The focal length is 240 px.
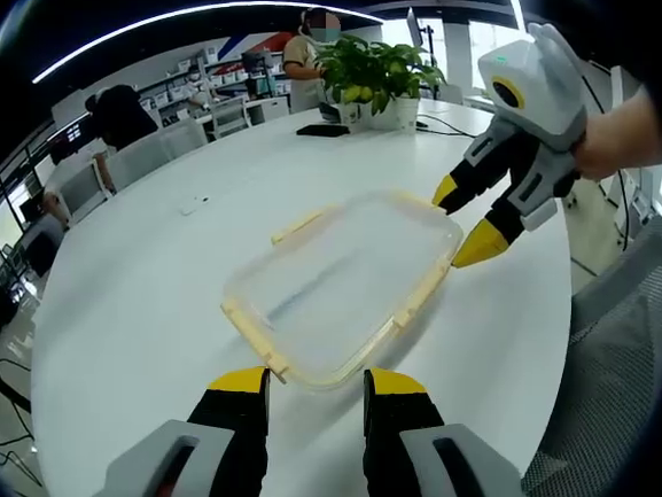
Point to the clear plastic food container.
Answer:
[337, 285]

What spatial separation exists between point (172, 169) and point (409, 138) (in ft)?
2.525

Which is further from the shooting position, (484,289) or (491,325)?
(484,289)

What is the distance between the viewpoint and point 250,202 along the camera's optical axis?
15.18 inches

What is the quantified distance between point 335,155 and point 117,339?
0.531 meters

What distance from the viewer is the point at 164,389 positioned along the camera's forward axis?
5.95 inches

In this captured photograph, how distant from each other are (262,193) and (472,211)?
0.345 metres

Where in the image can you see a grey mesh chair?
(625, 364)

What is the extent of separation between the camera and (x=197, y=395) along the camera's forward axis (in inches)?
5.96

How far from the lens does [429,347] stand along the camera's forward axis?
0.174 meters

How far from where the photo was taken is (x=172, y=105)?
3.728 meters

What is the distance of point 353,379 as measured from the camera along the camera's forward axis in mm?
162

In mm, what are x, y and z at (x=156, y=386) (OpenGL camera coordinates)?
(-158, -125, -152)

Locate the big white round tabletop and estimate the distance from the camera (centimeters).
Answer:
(127, 319), 21.1 centimeters

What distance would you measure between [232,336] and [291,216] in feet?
0.632

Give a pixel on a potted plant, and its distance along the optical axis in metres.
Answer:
(376, 74), 0.536 metres

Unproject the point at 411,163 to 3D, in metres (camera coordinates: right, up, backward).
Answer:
(0.166, 0.175, -0.460)

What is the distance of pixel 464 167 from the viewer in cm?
18.9

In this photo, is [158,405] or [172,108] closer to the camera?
[158,405]

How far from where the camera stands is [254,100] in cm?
361.7

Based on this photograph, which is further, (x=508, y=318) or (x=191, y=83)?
(x=191, y=83)
